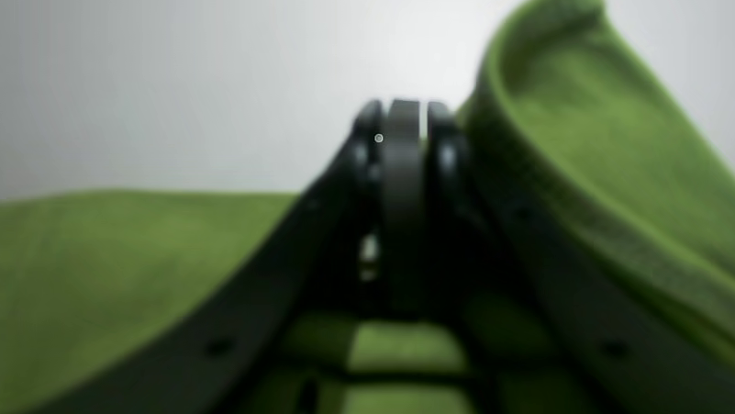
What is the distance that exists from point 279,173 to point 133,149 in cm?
4.3

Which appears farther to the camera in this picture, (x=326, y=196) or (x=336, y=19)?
(x=336, y=19)

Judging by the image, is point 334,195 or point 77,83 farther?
point 77,83

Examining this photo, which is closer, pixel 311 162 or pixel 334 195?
pixel 334 195

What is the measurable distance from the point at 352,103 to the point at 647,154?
0.277ft

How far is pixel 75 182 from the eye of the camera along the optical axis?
0.15 meters

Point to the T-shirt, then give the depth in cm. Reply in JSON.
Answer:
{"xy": [610, 150], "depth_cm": 12.9}

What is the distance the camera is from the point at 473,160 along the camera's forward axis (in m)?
0.10

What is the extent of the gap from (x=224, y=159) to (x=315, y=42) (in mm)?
45

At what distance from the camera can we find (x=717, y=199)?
0.412ft

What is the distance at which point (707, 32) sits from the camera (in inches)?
5.72

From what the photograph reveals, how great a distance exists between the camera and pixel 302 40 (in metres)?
0.16

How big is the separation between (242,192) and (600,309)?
0.353 feet

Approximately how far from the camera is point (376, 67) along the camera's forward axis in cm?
15.2

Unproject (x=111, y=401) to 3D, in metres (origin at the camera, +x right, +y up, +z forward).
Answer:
(-0.025, -0.019, 0.053)

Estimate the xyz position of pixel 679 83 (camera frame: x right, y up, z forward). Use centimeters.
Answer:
(9.5, 3.8, 14.2)

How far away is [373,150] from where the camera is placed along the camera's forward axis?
0.343 feet

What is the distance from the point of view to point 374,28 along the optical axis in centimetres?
15.5
